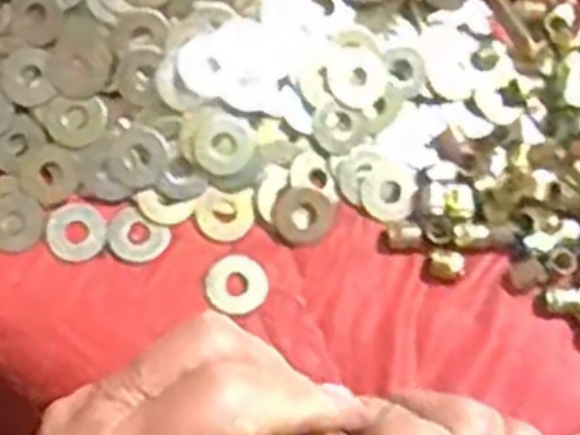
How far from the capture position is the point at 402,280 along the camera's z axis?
1.235 ft

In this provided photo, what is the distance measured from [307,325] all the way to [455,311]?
53 millimetres

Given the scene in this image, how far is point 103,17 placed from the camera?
1.225ft

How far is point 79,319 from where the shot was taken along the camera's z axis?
1.227ft

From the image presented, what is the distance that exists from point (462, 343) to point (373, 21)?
122 millimetres

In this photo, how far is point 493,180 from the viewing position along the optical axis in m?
0.383

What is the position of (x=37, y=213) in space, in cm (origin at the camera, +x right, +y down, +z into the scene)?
(-9.2, -0.1, 37.8)

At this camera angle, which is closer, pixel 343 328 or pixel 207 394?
pixel 207 394

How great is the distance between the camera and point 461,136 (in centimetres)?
38.7

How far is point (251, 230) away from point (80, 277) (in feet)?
0.208

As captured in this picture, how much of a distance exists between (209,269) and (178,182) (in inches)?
1.32

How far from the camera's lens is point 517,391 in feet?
1.207

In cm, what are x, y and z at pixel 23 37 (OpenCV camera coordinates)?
(-9.8, -6.6, 38.0)

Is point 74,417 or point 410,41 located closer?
point 74,417

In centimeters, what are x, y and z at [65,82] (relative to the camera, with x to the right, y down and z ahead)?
(-8.2, -4.9, 37.8)

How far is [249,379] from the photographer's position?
0.268 m

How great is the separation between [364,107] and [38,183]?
4.82 inches

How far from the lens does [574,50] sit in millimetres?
395

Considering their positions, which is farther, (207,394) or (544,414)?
(544,414)

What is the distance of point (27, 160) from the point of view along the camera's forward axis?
0.380 metres
